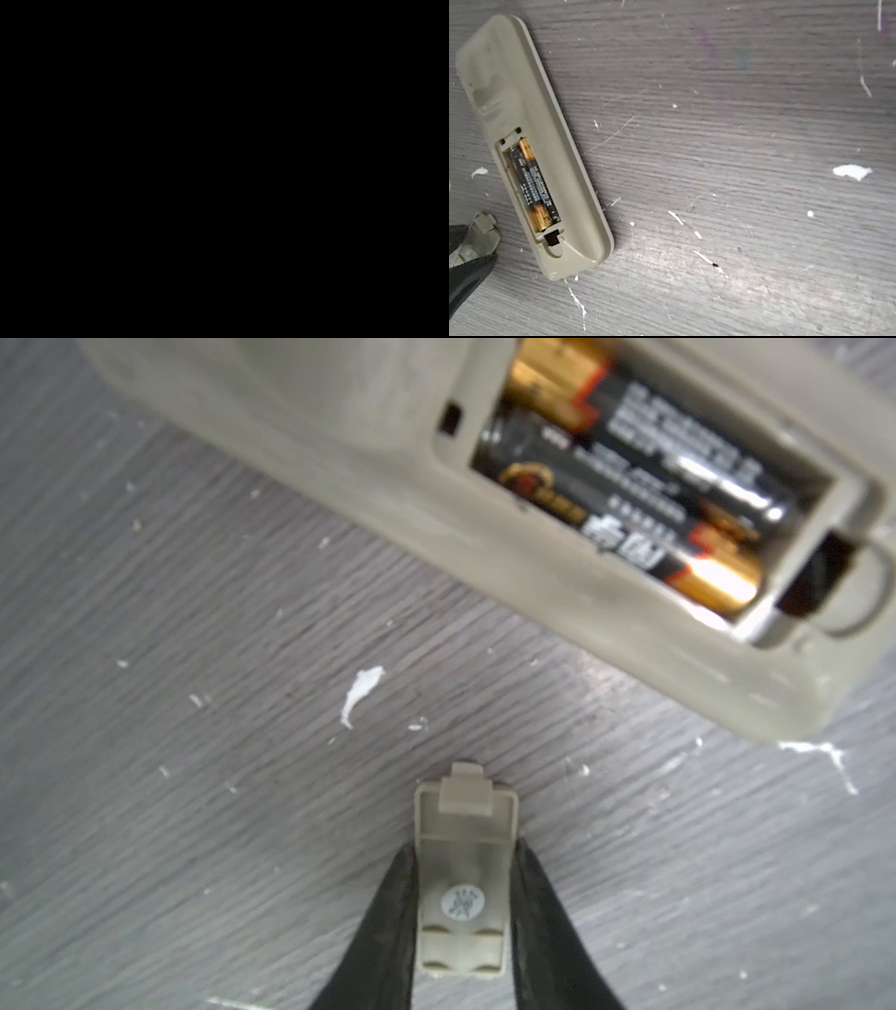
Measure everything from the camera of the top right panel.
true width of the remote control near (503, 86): 1.8 inches
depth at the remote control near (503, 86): 8.4 inches
